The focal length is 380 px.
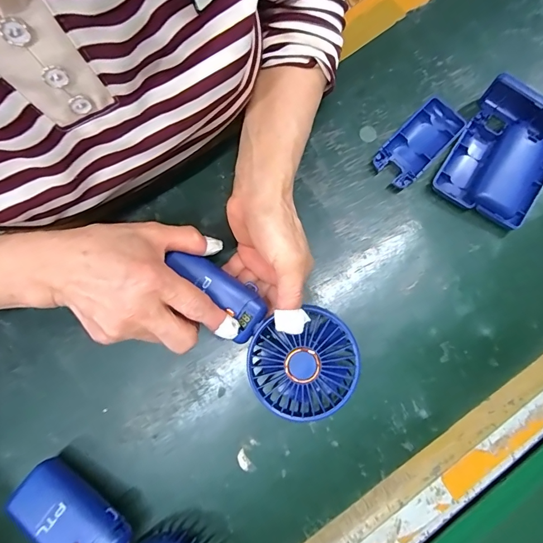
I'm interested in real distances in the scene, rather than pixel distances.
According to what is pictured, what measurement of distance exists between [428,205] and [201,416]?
0.28 m

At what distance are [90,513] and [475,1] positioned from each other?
596 mm

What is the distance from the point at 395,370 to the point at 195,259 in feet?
0.65

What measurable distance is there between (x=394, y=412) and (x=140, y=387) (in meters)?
0.22

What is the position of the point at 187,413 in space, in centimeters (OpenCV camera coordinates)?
(-6.9, 12.1, 34.7)

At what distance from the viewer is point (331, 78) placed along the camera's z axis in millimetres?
308

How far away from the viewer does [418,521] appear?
1.037 ft

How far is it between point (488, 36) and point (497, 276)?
25.5 centimetres

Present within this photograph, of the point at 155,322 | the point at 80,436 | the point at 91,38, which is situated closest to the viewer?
the point at 91,38

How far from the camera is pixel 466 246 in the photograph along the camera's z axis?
1.099ft

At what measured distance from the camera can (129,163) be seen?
0.28 m

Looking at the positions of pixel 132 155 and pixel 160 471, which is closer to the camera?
pixel 132 155

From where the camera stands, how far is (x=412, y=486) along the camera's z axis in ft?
1.04

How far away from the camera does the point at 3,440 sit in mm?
366

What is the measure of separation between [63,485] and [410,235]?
1.152 feet

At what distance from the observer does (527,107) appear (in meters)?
0.33

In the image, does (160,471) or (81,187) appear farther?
(160,471)

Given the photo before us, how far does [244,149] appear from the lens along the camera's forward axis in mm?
299

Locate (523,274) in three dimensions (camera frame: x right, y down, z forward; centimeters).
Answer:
(23.7, 0.2, 32.8)

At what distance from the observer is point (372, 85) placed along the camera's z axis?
361mm

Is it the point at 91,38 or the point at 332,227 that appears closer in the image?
the point at 91,38

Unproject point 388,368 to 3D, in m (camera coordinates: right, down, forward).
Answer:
(0.106, 0.085, 0.331)

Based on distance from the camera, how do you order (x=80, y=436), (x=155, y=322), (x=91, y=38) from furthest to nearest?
(x=80, y=436) → (x=155, y=322) → (x=91, y=38)
